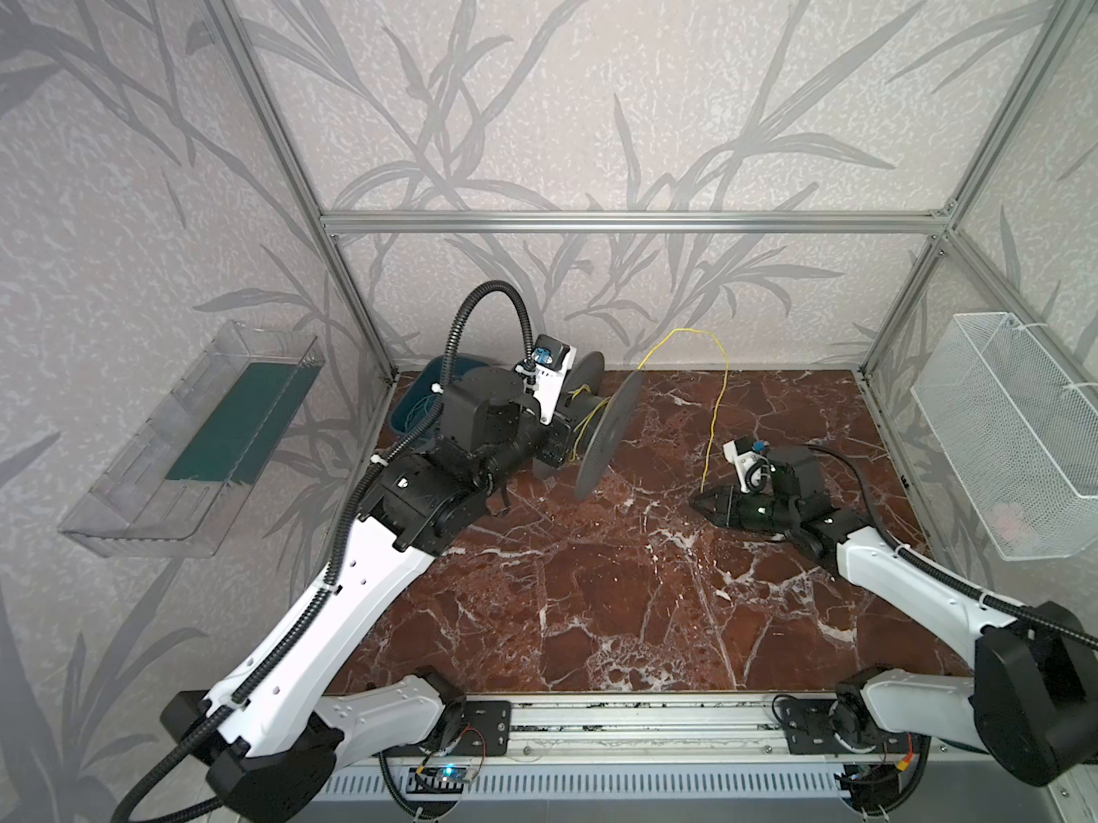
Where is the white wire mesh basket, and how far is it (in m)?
(1048, 468), 0.632 m
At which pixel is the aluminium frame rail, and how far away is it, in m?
(335, 225), 0.959 m
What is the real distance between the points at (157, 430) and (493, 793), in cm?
65.8
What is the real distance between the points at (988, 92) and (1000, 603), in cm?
81.9
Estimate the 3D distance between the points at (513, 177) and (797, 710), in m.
1.005
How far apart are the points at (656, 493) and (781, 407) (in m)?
0.383
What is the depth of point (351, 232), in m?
0.997
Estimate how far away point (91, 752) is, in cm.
56.0
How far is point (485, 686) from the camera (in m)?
0.795
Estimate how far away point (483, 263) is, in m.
1.056
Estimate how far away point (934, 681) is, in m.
0.557
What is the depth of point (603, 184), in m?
0.935
